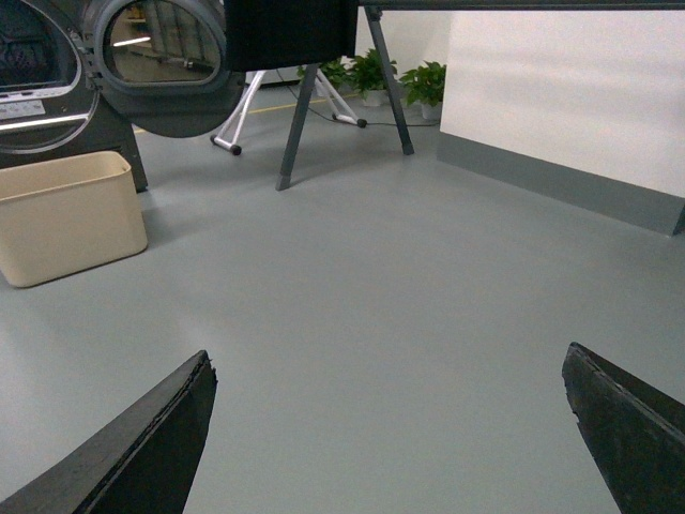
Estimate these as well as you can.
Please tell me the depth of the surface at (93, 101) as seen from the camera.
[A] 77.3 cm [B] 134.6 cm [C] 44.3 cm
B
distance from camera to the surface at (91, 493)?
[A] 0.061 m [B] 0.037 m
A
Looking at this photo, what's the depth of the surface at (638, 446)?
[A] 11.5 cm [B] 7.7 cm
B
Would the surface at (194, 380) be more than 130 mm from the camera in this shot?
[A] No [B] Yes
A
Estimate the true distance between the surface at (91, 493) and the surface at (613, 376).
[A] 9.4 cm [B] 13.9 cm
A
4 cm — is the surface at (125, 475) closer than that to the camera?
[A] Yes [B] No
B
